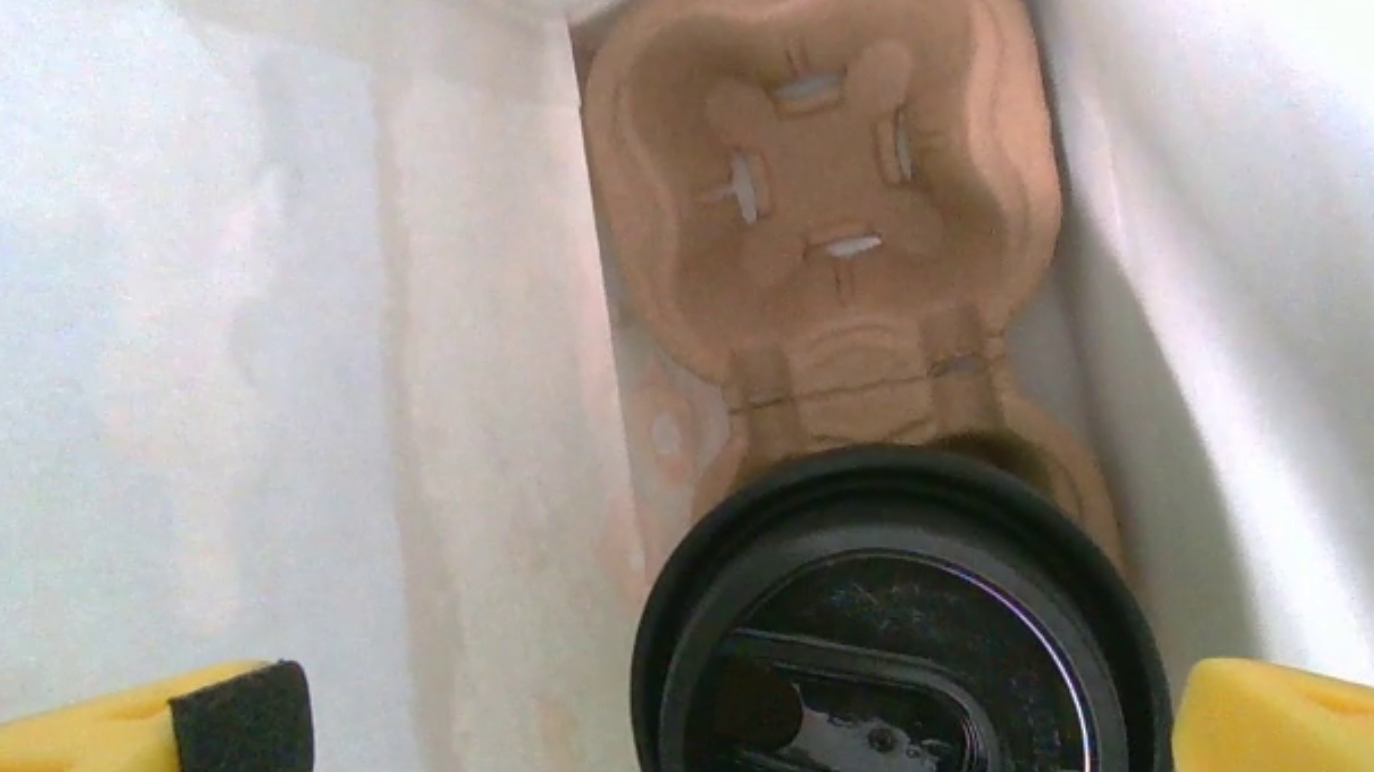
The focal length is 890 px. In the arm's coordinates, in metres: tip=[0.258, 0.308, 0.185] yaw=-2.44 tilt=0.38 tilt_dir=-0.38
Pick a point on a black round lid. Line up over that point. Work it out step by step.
Black round lid: pixel (902, 689)
Where the gripper would land: (787, 560)
Error right in the image ≈ 0.018 m
Error up in the image ≈ -0.020 m
Image right, in the arm's axes = (cos(yaw), sin(yaw)) = (cos(-2.44), sin(-2.44)) = (-0.764, -0.645)
Image up, in the arm's axes = (-sin(yaw), cos(yaw)) = (0.645, -0.764)
Move = error right × image right + error up × image up = 0.018 × (-0.764, -0.645) + (-0.020) × (0.645, -0.764) = (-0.027, 0.004) m
Goal = tip + move = (0.258, 0.308) + (-0.027, 0.004) = (0.231, 0.312) m
Distance to move = √((-0.027)² + 0.004²) = 0.027 m
Lined up before the move (within 0.02 m)? 0.027 ≥ 0.02, so no
